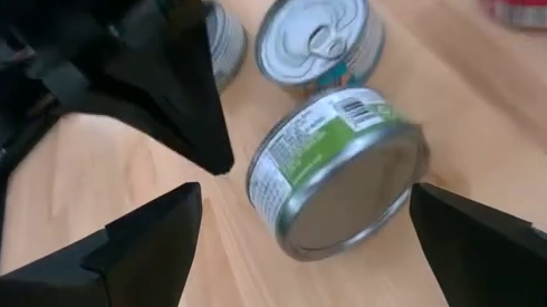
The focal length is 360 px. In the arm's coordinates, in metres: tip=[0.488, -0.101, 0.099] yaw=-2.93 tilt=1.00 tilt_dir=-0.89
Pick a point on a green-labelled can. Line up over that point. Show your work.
Green-labelled can: pixel (336, 170)
Spot straight below the gripper: (414, 256)
Error right in the image ≈ -0.002 m
Error up in the image ≈ 0.020 m
Image right, in the arm's axes = (cos(yaw), sin(yaw)) = (cos(-2.93), sin(-2.93)) = (-0.978, -0.210)
Image up, in the arm's axes = (-sin(yaw), cos(yaw)) = (0.210, -0.978)
Move = error right × image right + error up × image up = -0.002 × (-0.978, -0.210) + 0.020 × (0.210, -0.978) = (0.006, -0.019) m
Target = tip + move = (0.488, -0.101) + (0.006, -0.019) = (0.494, -0.120) m
Distance to move = √(0.006² + (-0.019)²) = 0.01992 m
Already lined up (within 0.02 m)? 0.01992 < 0.02, so yes
